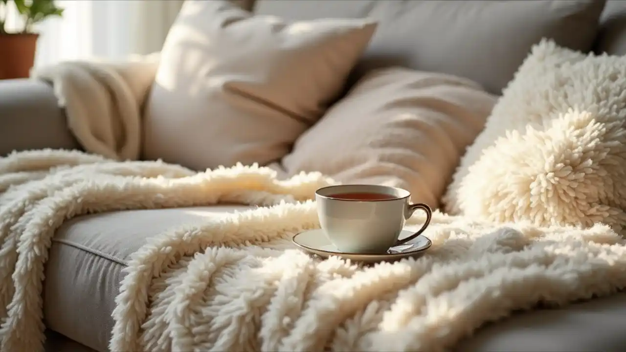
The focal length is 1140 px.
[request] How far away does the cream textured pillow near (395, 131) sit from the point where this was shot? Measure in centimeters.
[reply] around 167.8 centimeters
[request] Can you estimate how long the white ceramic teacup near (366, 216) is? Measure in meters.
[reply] around 0.127 meters
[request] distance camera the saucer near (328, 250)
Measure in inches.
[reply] around 51.5 inches
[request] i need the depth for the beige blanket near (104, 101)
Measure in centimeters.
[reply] around 204.5 centimeters
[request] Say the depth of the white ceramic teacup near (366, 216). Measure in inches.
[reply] around 50.4 inches
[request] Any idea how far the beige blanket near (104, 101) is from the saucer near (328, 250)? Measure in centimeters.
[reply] around 86.3 centimeters
